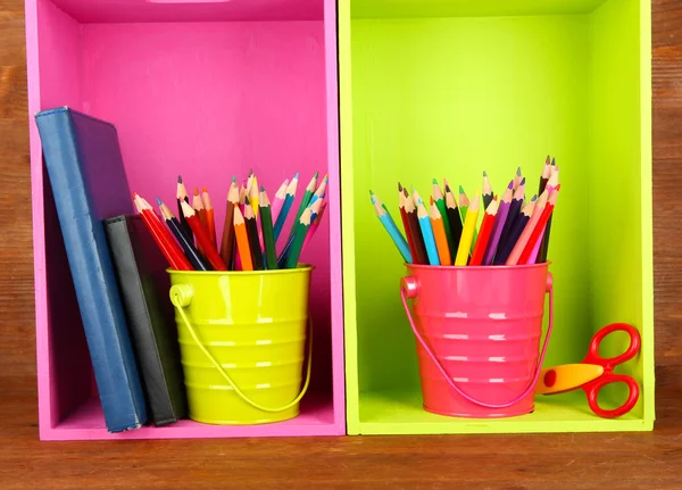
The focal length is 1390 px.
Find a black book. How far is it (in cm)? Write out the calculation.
Pixel: (148, 315)
Edge pixels: (125, 215), (173, 422)
Span in pixels = √((173 - 125)² + (422 - 215)²) = 212 px
True span ≈ 14.3 cm
Distance = focal length · true span / span in pixels = 1390 · 14.3 / 212 = 93.8 cm
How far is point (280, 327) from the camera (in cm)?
94.6
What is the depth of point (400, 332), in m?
1.061
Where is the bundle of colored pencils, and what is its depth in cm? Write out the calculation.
Pixel: (238, 226)
Edge pixels: (151, 233), (322, 217)
Span in pixels = √((322 - 151)² + (233 - 217)²) = 172 px
True span ≈ 11.6 cm
Distance = focal length · true span / span in pixels = 1390 · 11.6 / 172 = 93.7 cm
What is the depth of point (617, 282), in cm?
98.1
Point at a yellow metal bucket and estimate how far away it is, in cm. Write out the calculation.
Pixel: (243, 343)
Edge pixels: (236, 272), (250, 423)
Span in pixels = √((250 - 236)² + (423 - 272)²) = 152 px
True span ≈ 10.3 cm
Distance = focal length · true span / span in pixels = 1390 · 10.3 / 152 = 94.2 cm
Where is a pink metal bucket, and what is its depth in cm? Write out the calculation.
Pixel: (479, 337)
Edge pixels: (473, 267), (484, 417)
Span in pixels = √((484 - 473)² + (417 - 267)²) = 150 px
True span ≈ 10.2 cm
Distance = focal length · true span / span in pixels = 1390 · 10.2 / 150 = 94.5 cm
